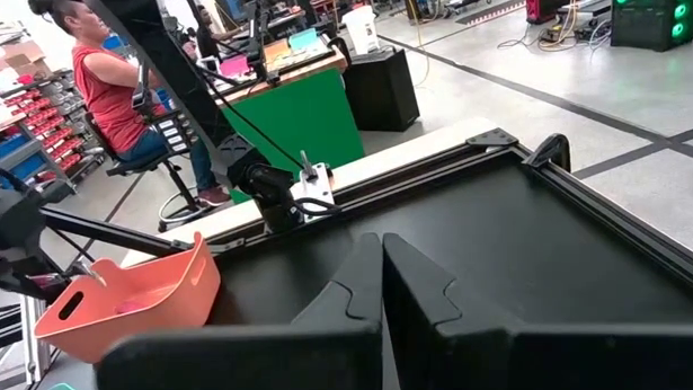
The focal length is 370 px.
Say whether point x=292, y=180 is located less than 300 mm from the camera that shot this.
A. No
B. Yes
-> A
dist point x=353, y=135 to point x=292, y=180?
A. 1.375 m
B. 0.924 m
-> A
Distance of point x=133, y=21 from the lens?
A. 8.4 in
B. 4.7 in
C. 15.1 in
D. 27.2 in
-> C
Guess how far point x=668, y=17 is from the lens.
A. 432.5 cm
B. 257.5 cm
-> B
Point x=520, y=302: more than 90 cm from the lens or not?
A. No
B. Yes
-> A
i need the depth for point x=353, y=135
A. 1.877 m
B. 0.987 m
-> A
